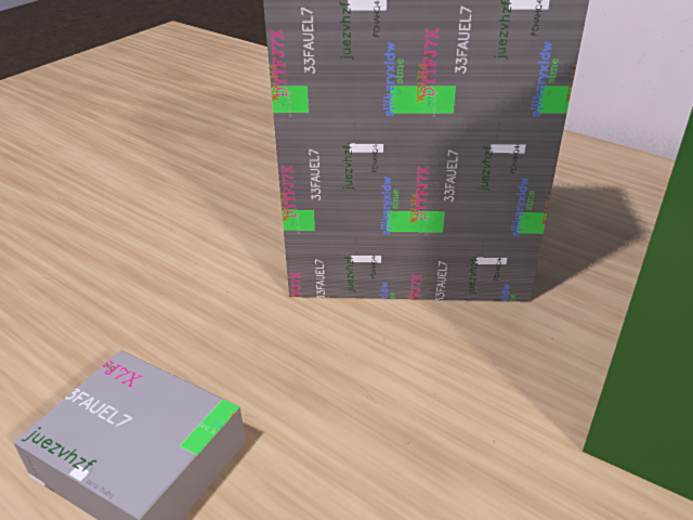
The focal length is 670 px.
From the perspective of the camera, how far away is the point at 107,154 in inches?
24.59

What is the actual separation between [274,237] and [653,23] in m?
0.57

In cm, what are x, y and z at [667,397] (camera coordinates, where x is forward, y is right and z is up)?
(30.6, 14.6, -6.2)

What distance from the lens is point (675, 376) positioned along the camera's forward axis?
0.30 metres

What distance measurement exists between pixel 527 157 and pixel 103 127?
0.46 metres

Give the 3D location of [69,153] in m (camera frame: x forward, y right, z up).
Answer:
(0.628, -0.262, 0.101)

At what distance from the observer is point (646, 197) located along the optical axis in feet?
1.80

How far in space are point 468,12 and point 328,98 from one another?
0.09 meters

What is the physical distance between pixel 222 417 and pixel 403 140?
0.18 meters

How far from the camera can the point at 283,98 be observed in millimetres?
368

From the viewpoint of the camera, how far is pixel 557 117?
368 mm

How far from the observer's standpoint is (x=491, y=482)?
339 millimetres

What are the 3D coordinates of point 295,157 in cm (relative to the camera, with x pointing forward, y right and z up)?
(39.0, -3.0, 6.0)

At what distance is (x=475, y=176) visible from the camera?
15.45 inches

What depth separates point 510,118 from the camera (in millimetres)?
370

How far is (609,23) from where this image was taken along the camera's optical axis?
32.44 inches

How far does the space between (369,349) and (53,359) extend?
19.7 cm

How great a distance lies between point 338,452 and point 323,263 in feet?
0.42
